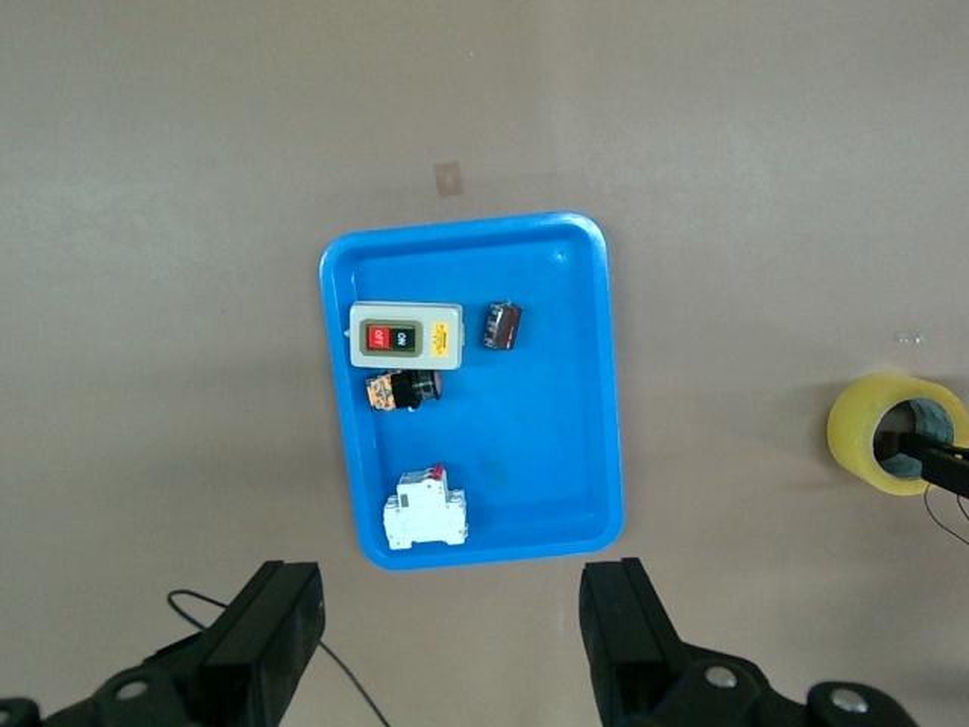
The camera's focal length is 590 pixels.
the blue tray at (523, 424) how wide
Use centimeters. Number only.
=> 26.1
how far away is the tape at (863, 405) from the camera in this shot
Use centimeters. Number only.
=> 55.3
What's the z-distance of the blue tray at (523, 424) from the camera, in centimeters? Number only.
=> 58.9
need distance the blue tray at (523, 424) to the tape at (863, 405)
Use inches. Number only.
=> 12.8
